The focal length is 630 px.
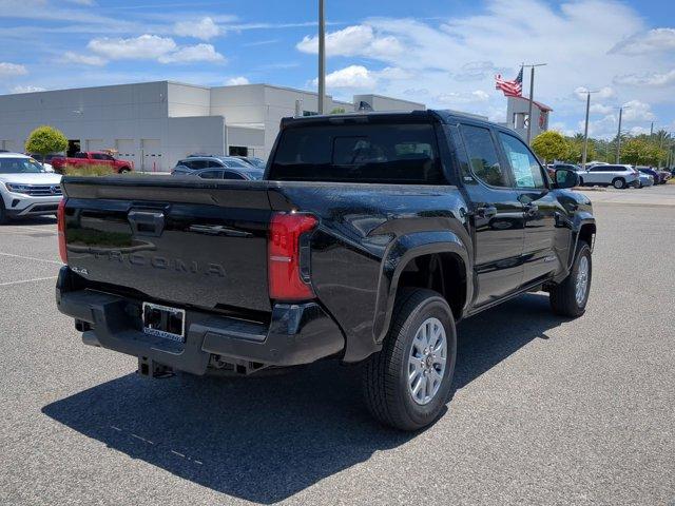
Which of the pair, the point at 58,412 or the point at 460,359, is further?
the point at 460,359

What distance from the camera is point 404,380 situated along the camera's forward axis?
3.63 m

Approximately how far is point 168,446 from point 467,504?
1.69 meters

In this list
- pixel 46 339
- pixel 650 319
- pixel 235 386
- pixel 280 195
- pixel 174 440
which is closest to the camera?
pixel 280 195

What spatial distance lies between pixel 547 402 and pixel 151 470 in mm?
2621

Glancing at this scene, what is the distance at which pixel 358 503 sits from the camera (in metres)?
3.02

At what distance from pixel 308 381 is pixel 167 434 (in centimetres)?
127

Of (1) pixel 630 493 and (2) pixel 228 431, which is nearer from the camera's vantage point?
(1) pixel 630 493

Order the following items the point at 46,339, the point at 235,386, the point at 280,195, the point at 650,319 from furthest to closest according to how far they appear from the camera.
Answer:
the point at 650,319 > the point at 46,339 > the point at 235,386 > the point at 280,195

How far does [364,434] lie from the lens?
12.5ft

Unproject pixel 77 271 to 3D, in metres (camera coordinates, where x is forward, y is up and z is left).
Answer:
(3.99, -0.12, 1.63)

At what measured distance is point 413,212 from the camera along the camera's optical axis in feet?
12.2

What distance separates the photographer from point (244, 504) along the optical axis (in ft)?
9.86

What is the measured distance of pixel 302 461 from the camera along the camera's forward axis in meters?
3.46

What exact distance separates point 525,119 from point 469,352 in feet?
203

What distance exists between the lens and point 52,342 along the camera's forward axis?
18.3ft

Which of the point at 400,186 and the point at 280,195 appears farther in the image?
the point at 400,186

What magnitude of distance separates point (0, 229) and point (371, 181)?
1239cm

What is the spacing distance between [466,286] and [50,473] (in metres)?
2.74

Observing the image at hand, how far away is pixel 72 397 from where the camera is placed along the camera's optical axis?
4.32 meters

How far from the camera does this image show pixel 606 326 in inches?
256

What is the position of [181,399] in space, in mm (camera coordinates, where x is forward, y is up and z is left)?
(4359, -1003, 1068)

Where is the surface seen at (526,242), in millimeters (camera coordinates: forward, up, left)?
(5367, 85, -1600)
